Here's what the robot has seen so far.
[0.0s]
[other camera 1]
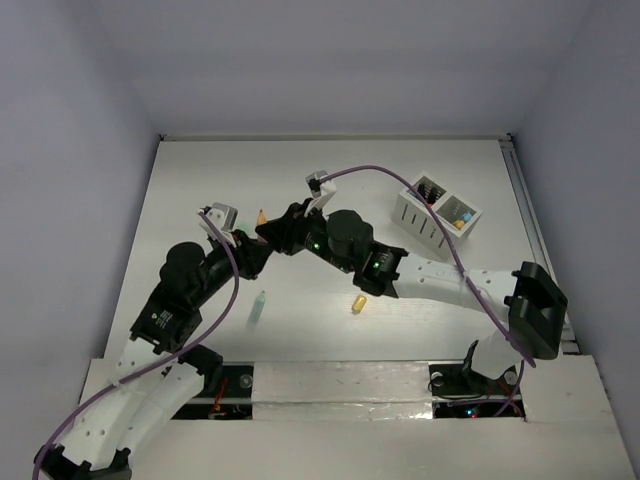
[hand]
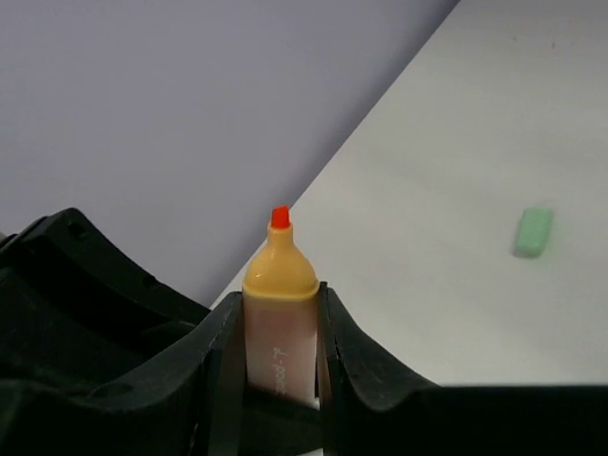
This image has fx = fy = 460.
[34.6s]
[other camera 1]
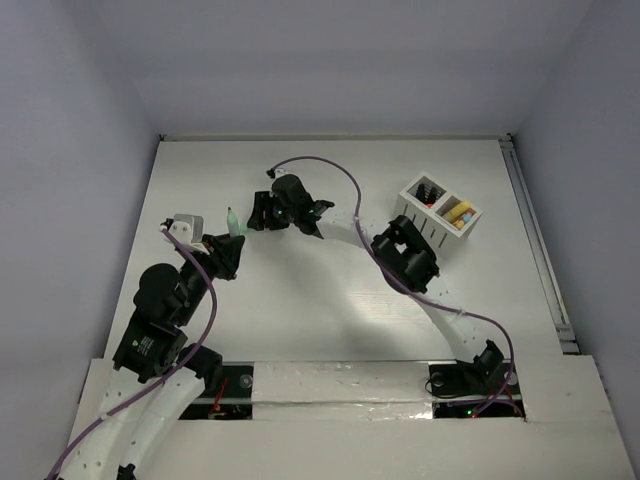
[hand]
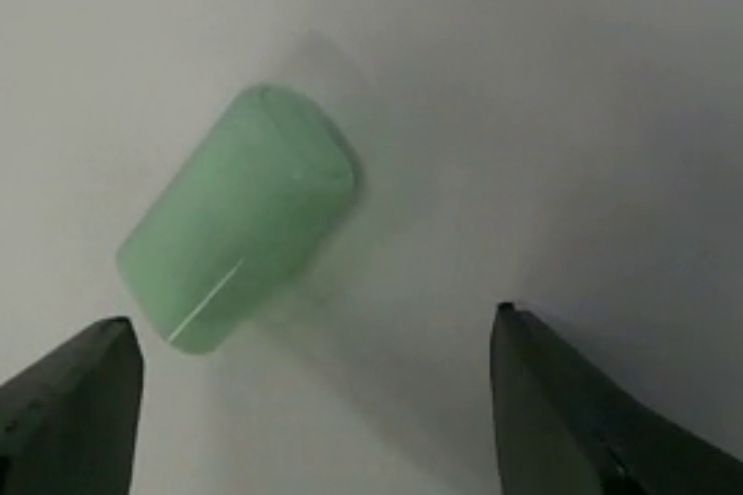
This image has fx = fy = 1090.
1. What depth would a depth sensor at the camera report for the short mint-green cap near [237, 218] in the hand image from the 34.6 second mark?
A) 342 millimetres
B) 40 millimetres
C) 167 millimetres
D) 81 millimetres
C
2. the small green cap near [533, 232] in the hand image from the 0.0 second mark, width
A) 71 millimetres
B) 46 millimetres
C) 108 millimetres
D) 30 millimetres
D
